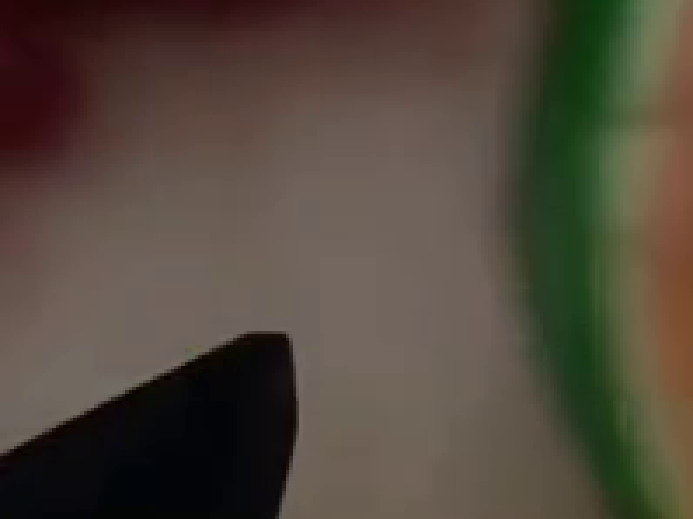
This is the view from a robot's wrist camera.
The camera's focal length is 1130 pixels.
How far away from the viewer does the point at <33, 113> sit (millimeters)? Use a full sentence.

The distance between the lens and the point at <33, 113> is 148mm.

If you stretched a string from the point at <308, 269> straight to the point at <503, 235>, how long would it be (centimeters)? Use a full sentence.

The actual distance between the point at <308, 269> and the point at <503, 235> is close to 2.6cm.

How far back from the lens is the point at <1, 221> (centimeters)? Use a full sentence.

The camera sees the point at <1, 221> at a depth of 16.2cm.

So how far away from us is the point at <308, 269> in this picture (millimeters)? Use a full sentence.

Looking through the camera, the point at <308, 269> is about 156mm away.

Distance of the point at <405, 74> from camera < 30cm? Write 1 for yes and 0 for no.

1

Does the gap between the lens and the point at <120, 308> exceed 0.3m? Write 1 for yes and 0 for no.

0

